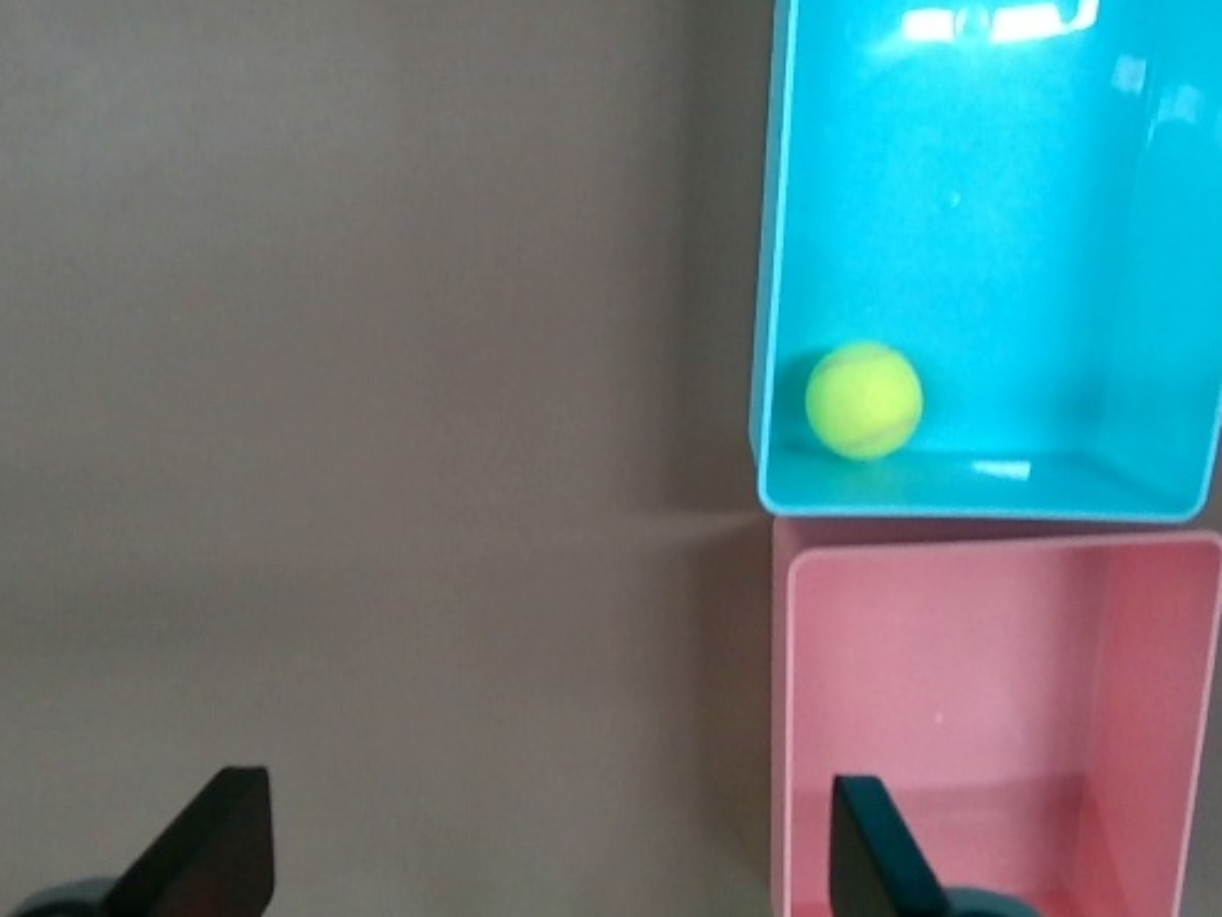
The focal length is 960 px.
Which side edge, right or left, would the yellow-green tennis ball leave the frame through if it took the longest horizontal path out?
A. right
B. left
B
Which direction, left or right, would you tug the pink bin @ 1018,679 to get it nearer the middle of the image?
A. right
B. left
B
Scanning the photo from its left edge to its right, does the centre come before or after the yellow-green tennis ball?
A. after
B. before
B
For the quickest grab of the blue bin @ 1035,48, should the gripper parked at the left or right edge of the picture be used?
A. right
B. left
A
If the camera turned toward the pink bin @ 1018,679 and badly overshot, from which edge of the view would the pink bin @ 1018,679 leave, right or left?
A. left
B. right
A
